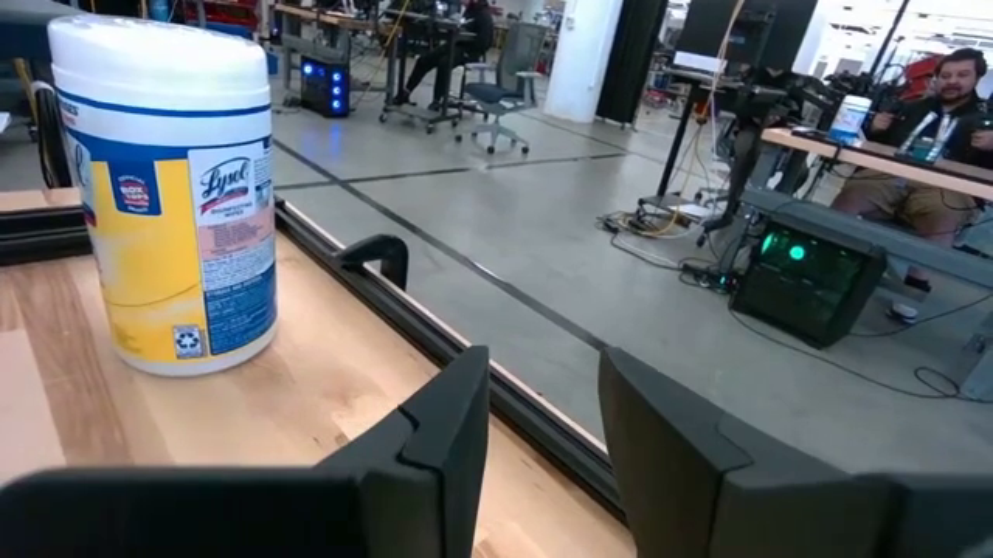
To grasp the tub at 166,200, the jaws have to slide left.
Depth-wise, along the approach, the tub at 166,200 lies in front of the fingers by 7.2 inches.
